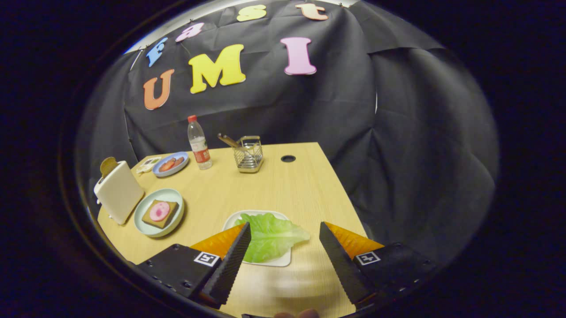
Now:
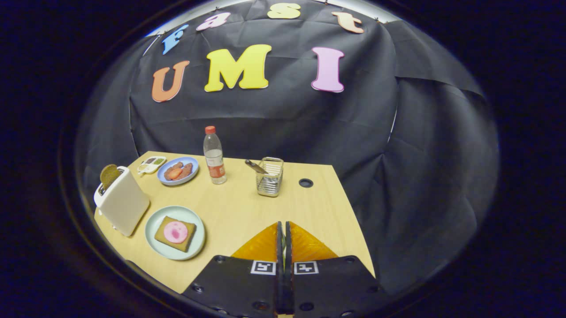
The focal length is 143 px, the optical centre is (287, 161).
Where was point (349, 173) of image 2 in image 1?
[342, 152]
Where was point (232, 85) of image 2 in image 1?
[214, 83]
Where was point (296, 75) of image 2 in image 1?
[270, 65]
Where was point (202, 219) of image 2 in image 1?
[185, 198]
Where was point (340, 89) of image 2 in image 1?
[313, 70]
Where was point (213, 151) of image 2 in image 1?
[197, 138]
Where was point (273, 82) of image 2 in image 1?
[249, 75]
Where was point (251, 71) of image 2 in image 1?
[229, 69]
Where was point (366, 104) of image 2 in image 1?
[343, 81]
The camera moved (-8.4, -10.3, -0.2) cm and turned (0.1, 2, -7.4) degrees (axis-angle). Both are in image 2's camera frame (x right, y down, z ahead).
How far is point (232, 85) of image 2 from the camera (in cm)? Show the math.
Match in image 1: (214, 83)
Lens distortion: too large to triangulate
Depth ≈ 60.4 cm
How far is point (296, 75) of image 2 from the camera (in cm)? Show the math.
Match in image 1: (270, 65)
Lens distortion: too large to triangulate
Depth ≈ 58.2 cm
